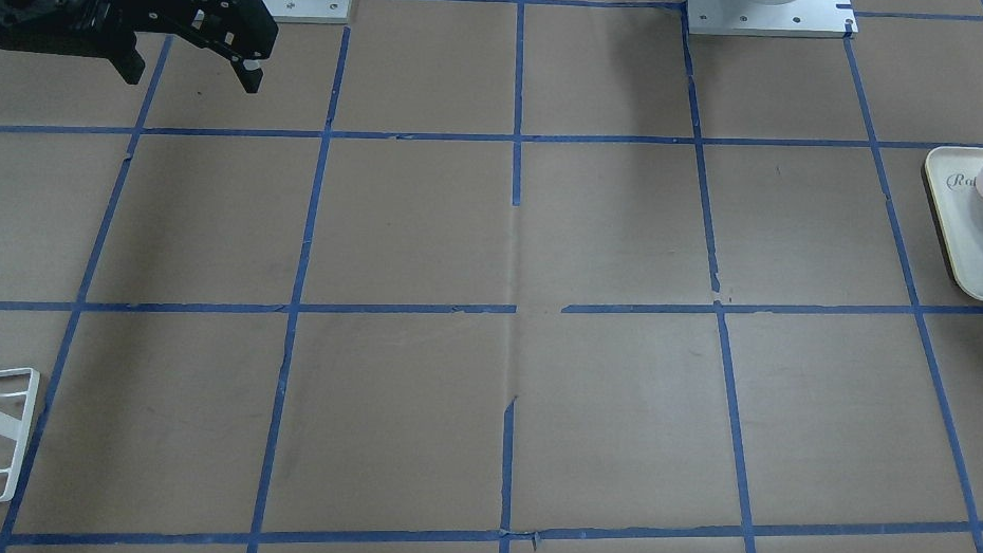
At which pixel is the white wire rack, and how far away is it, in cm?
(1, 402), 76.8 cm
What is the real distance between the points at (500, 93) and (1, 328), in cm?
63.3
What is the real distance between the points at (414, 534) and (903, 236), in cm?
66.6
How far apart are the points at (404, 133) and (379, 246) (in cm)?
16.4
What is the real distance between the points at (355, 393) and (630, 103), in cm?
50.9
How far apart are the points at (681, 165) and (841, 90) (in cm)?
27.2
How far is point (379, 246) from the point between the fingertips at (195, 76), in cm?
36.1
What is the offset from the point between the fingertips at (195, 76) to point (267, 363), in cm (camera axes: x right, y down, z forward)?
-4.4, 27.3, 24.1
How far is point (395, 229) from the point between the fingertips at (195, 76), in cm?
36.7
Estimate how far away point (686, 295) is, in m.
0.868
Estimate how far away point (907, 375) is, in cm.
83.5
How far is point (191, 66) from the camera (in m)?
0.998
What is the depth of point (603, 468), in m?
0.769
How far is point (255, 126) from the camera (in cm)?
95.7
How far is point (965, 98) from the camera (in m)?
1.039
